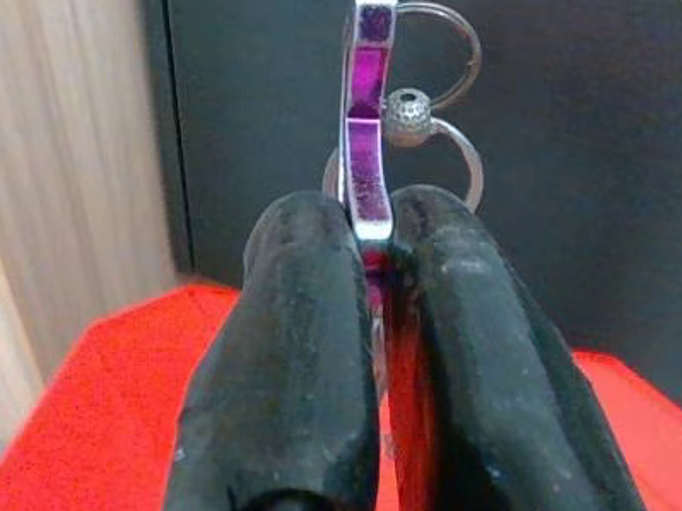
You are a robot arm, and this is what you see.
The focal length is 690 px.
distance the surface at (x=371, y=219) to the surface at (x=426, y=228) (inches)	0.4
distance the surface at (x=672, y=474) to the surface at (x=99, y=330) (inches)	9.6
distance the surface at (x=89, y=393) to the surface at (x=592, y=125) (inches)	12.6
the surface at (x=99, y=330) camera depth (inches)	12.3
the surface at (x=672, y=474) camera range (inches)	10.8
